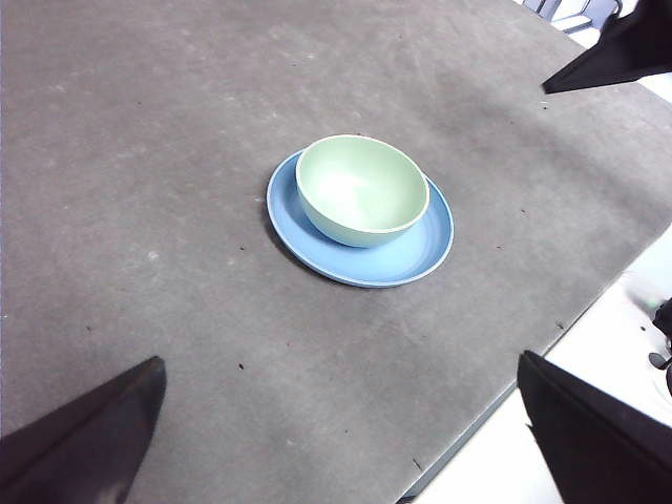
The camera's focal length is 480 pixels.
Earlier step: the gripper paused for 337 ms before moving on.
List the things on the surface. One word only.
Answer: Dishes
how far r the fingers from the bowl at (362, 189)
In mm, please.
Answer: 419 mm
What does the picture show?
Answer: It shows a pale green bowl resting on a blue plate on a grey-brown surface, with dark gripper parts at the image edges.
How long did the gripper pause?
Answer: 337 ms
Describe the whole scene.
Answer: A pale green bowl sits on a blue plate, on a grey-brown surface. Dark gripper parts show at the bottom corners, and another dark pointed shape enters at the upper right. A bright white area lies beyond the surface's edge at the lower right.
